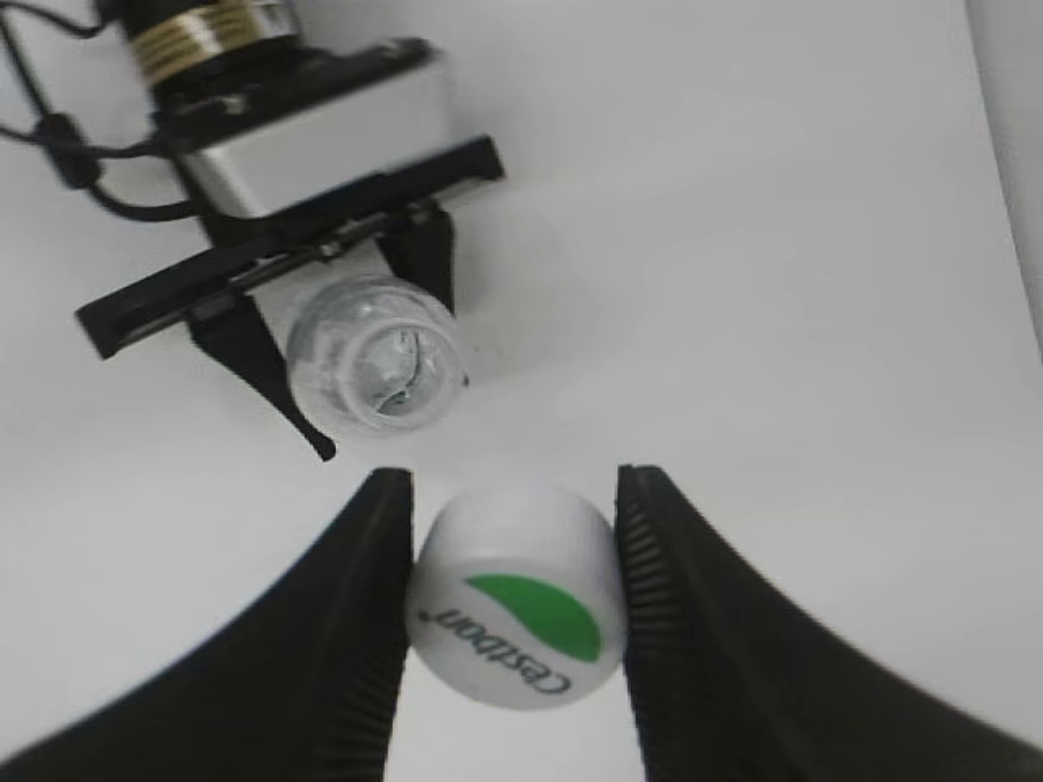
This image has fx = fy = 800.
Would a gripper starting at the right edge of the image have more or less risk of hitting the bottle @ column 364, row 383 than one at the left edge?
less
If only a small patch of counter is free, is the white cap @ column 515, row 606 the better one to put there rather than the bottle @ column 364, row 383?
yes
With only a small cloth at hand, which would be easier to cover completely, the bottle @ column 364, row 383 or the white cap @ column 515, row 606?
the white cap
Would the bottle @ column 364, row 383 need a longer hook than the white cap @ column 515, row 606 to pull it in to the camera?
yes
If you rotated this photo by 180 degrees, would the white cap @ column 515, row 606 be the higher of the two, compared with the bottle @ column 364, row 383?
yes
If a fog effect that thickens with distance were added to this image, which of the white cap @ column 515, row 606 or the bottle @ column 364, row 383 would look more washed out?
the bottle
